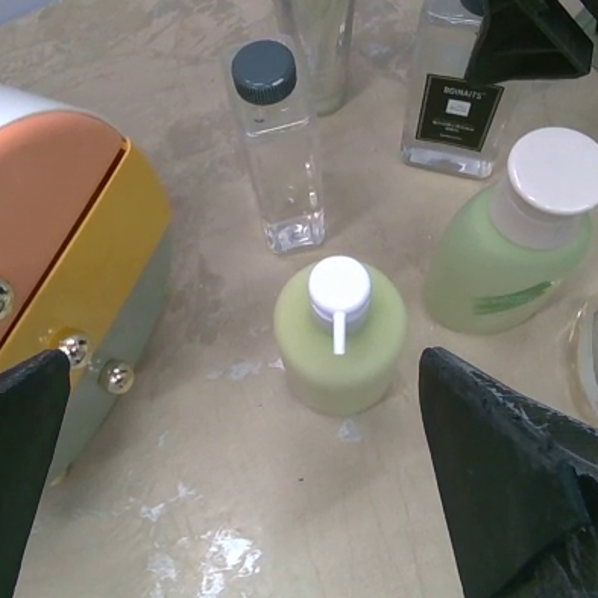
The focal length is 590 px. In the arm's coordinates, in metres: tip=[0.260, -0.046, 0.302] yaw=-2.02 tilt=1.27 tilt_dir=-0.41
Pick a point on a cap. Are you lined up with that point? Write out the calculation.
Cap: pixel (261, 69)
Spot straight below the gripper: (306, 475)
Error right in the picture: about -0.009 m
Error up in the picture: about 0.192 m
Picture right, in the arm's axes = (cos(yaw), sin(yaw)) = (cos(-2.02), sin(-2.02)) = (-0.434, -0.901)
Picture up, in the arm's axes = (-sin(yaw), cos(yaw)) = (0.901, -0.434)
Move = error right * picture right + error up * picture up = -0.009 * (-0.434, -0.901) + 0.192 * (0.901, -0.434) = (0.177, -0.075) m
Target = tip + move = (0.260, -0.046) + (0.177, -0.075) = (0.437, -0.121) m
Distance to move = sqrt(0.177^2 + (-0.075)^2) = 0.192 m
Lined up (within 0.02 m)? 0.192 >= 0.02, so no
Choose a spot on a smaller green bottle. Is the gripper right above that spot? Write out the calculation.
Smaller green bottle: pixel (339, 311)
Spot straight below the gripper: (306, 475)
Error right in the picture: about 0.026 m
Error up in the picture: about 0.057 m
Picture right, in the arm's axes = (cos(yaw), sin(yaw)) = (cos(-2.02), sin(-2.02)) = (-0.434, -0.901)
Picture up, in the arm's axes = (-sin(yaw), cos(yaw)) = (0.901, -0.434)
Move = error right * picture right + error up * picture up = 0.026 * (-0.434, -0.901) + 0.057 * (0.901, -0.434) = (0.040, -0.048) m
Target = tip + move = (0.260, -0.046) + (0.040, -0.048) = (0.300, -0.094) m
Distance to move = sqrt(0.040^2 + (-0.048)^2) = 0.062 m
Lined up (within 0.02 m)? 0.062 >= 0.02, so no
